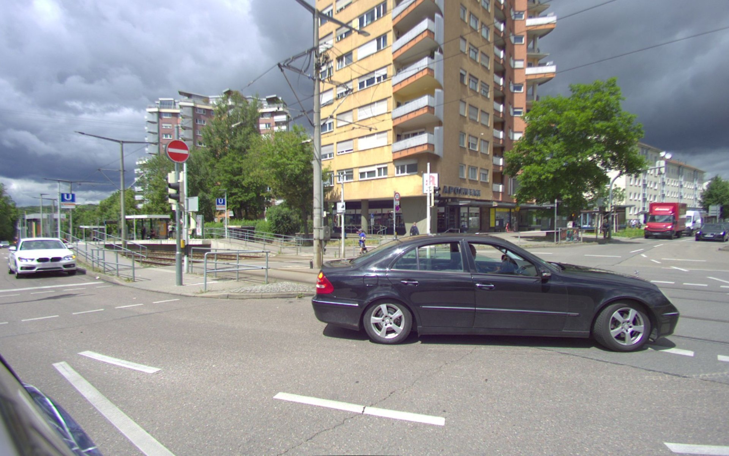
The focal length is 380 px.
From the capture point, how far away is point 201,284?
10.4 meters

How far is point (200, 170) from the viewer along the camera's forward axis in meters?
66.6

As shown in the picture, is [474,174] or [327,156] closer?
[474,174]

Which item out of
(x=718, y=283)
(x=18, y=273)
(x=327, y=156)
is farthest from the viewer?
(x=327, y=156)

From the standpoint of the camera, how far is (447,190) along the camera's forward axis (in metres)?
32.3

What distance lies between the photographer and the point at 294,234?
43.7 metres

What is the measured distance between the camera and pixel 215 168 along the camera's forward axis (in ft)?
209

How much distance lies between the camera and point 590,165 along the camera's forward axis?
24751 mm

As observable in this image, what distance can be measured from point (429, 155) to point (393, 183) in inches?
163

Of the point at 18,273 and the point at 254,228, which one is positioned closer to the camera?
the point at 18,273

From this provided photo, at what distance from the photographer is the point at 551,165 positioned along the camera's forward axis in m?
24.7

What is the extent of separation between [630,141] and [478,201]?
54.4 ft

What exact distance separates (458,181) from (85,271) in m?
27.8

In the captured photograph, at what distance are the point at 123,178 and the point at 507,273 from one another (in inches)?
1461

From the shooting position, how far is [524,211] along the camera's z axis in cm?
4941

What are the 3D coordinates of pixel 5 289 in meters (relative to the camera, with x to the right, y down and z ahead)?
(-9.81, 1.70, 10.53)

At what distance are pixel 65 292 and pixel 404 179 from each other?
25393 mm

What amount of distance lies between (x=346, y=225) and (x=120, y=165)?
73.1 ft

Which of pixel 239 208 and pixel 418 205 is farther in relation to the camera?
pixel 239 208

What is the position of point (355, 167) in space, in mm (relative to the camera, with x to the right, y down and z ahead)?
(-299, -5532, 36183)

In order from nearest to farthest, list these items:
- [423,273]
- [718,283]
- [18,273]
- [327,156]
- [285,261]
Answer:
[423,273]
[718,283]
[18,273]
[285,261]
[327,156]

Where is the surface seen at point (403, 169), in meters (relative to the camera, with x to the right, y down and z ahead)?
(3.93, -4.94, 33.79)

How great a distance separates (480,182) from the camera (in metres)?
37.1
